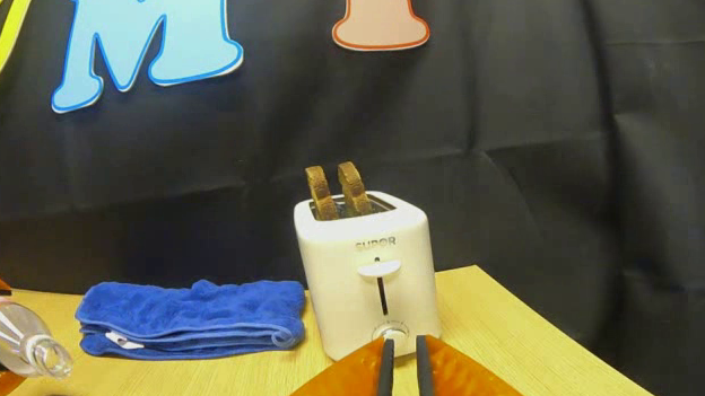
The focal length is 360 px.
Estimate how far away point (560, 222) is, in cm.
53.9
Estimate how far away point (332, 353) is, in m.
0.329
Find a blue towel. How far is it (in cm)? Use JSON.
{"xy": [205, 320], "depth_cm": 36.9}
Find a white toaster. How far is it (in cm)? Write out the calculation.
Position in the image: (366, 253)
Edge pixels: (307, 285), (433, 265)
Size in the image = sqrt((433 - 307)^2 + (285 - 265)^2) = 128 px
Actual size ≈ 12.0 cm
Distance = focal length * actual size / size in the image = 360 * 12.0 / 128 = 33.8 cm
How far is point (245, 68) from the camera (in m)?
0.476
